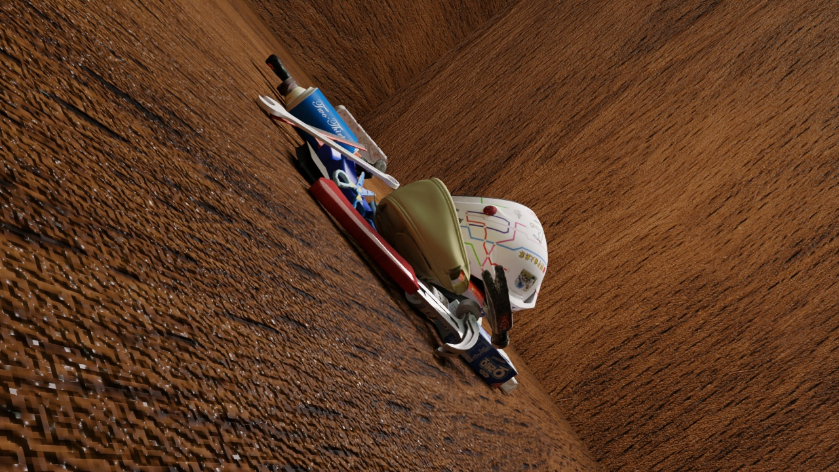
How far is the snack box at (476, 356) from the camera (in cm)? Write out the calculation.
Opposite edges: (435, 320), (509, 393)
Physical span: about 18.2 cm
Apparent span = sqrt((509 - 435)^2 + (393 - 320)^2) = 104 px
Focal length: about 600 px
Depth = focal length * physical span / apparent span = 600 * 18.2 / 104 = 105.0 cm
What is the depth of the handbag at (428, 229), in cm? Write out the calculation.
Opposite edges: (428, 178), (456, 294)
Physical span: about 19.2 cm
Apparent span = sqrt((456 - 428)^2 + (294 - 178)^2) = 119 px
Depth = focal length * physical span / apparent span = 600 * 19.2 / 119 = 96.8 cm
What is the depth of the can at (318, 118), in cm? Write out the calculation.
Opposite edges: (304, 90), (353, 152)
Physical span: about 15.2 cm
Apparent span = sqrt((353 - 304)^2 + (152 - 90)^2) = 79 px
Depth = focal length * physical span / apparent span = 600 * 15.2 / 79 = 115.4 cm
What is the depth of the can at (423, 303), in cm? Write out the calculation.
Opposite edges: (405, 292), (437, 318)
Physical span: about 6.6 cm
Apparent span = sqrt((437 - 405)^2 + (318 - 292)^2) = 41 px
Depth = focal length * physical span / apparent span = 600 * 6.6 / 41 = 96.6 cm
